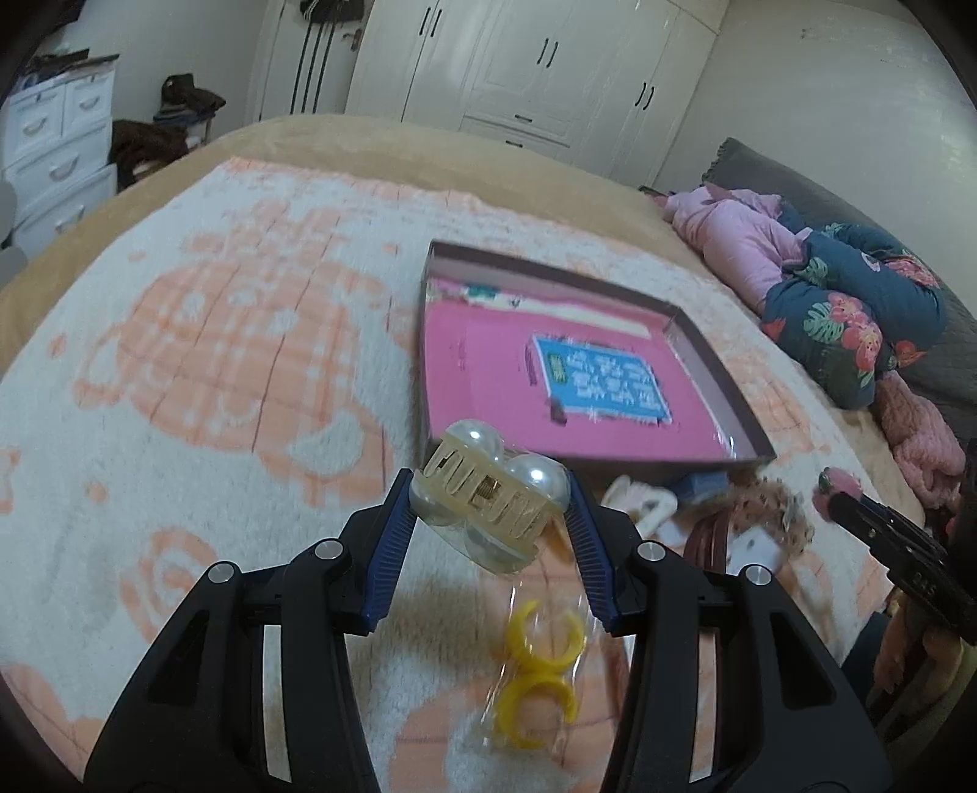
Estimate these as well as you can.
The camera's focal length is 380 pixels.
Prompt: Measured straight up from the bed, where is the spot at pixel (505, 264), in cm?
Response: Roughly 2.5 cm.

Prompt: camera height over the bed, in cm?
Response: Roughly 17.1 cm.

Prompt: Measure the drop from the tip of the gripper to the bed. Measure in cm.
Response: Roughly 6.0 cm.

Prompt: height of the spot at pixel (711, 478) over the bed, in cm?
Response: Roughly 2.3 cm.

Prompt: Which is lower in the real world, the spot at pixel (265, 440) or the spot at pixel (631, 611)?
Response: The spot at pixel (265, 440).

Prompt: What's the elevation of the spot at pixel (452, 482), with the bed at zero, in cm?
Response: Roughly 8.2 cm.

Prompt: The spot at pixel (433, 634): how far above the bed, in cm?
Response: Roughly 0.0 cm.

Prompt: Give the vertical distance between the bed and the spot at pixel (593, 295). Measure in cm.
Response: Roughly 1.7 cm.

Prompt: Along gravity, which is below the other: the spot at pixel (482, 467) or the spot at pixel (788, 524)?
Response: The spot at pixel (788, 524).

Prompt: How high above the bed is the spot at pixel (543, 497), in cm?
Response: Roughly 9.0 cm.

